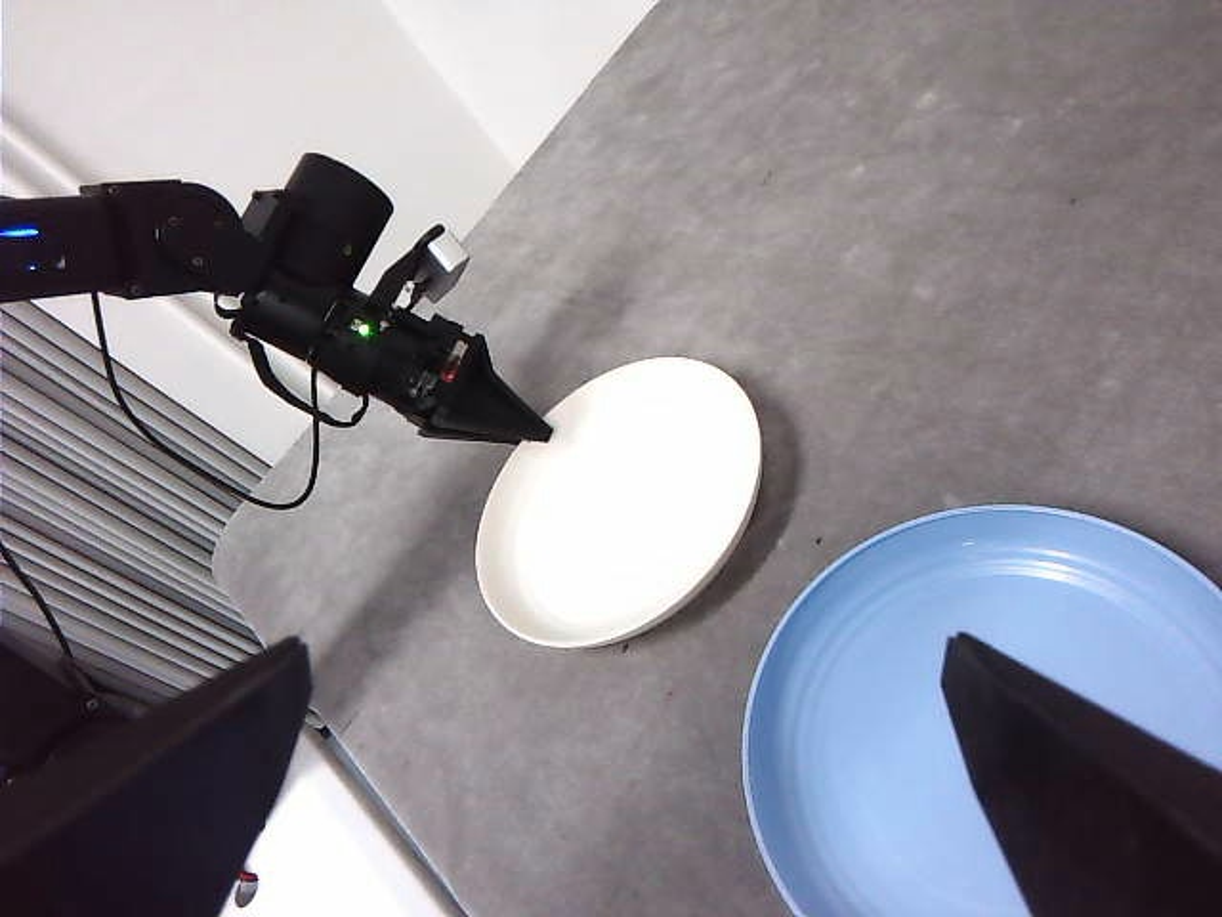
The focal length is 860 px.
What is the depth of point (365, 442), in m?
0.75
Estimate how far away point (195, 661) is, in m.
1.36
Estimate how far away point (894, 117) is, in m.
0.61
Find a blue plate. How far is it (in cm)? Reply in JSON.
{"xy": [867, 820], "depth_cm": 35.2}
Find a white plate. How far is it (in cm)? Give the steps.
Position in the image: (608, 524)
Edges: (502, 623), (738, 386)
Size in pixels = sqrt((738 - 502)^2 + (623 - 386)^2) = 334 px
Physical size ≈ 19.6 cm
Depth = focal length * physical size / size in pixels = 860 * 19.6 / 334 = 50.5 cm
